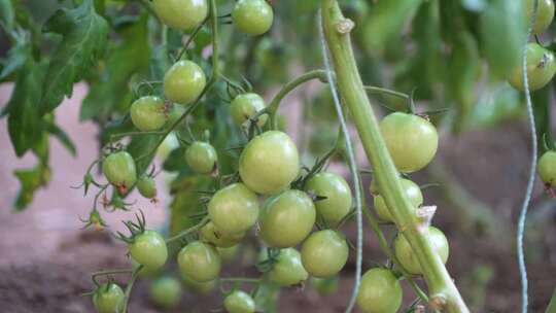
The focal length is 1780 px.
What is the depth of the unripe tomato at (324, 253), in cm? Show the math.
Edges: (300, 253), (348, 253)
Real size ≈ 2.2 cm
Apparent size = 348 − 300 = 48 px
Distance = focal length × real size ÷ apparent size = 1780 × 2.2 ÷ 48 = 81.6 cm
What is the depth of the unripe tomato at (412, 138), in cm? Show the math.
Edges: (408, 113), (408, 173)
Real size ≈ 2.8 cm
Apparent size = 173 − 113 = 60 px
Distance = focal length × real size ÷ apparent size = 1780 × 2.8 ÷ 60 = 83.1 cm
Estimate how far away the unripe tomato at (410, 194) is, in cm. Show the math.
Edges: (373, 199), (423, 199)
Real size ≈ 2.4 cm
Apparent size = 423 − 373 = 50 px
Distance = focal length × real size ÷ apparent size = 1780 × 2.4 ÷ 50 = 85.4 cm
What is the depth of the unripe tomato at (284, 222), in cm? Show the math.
Edges: (287, 190), (287, 247)
Real size ≈ 2.7 cm
Apparent size = 247 − 190 = 57 px
Distance = focal length × real size ÷ apparent size = 1780 × 2.7 ÷ 57 = 84.3 cm
